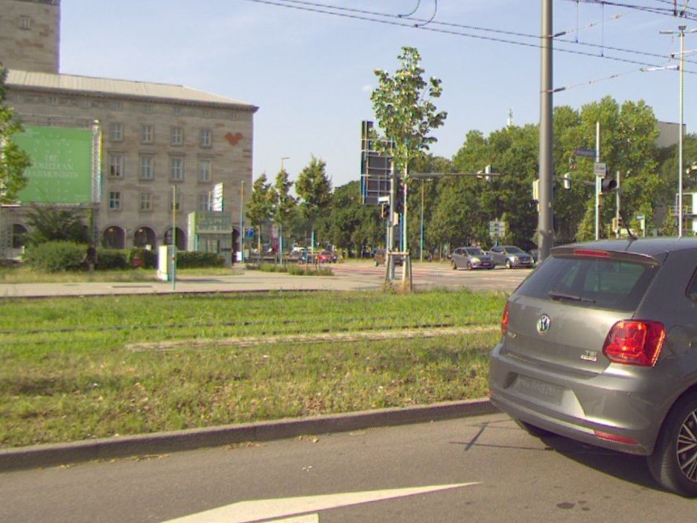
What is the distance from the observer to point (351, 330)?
10201 millimetres

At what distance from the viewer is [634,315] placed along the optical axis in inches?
172

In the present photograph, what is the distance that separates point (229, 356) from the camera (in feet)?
26.5

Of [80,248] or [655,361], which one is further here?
[80,248]

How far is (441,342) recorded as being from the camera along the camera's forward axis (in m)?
8.89

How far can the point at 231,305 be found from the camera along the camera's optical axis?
1453 centimetres

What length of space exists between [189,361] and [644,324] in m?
4.67

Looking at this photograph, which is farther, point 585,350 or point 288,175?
point 288,175

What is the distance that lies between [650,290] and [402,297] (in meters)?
12.0

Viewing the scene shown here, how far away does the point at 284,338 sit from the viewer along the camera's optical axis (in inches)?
370

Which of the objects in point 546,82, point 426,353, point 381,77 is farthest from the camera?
point 546,82

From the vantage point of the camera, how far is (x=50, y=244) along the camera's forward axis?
45368 millimetres

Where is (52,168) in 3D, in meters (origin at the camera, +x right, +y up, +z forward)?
(-17.05, 5.31, 49.42)

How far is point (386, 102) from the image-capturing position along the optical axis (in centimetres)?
2113

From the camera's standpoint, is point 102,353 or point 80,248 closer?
point 102,353

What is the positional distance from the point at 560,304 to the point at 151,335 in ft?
20.7

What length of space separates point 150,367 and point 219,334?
239 cm

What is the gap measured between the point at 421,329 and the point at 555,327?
5605 mm

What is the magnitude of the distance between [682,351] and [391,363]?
12.4ft

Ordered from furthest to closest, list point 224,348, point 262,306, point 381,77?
1. point 381,77
2. point 262,306
3. point 224,348

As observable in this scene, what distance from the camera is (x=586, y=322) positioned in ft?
14.9

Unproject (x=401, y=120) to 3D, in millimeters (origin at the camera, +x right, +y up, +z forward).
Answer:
(1364, 3435, 20109)

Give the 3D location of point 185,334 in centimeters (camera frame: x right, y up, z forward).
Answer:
(-190, -83, 992)
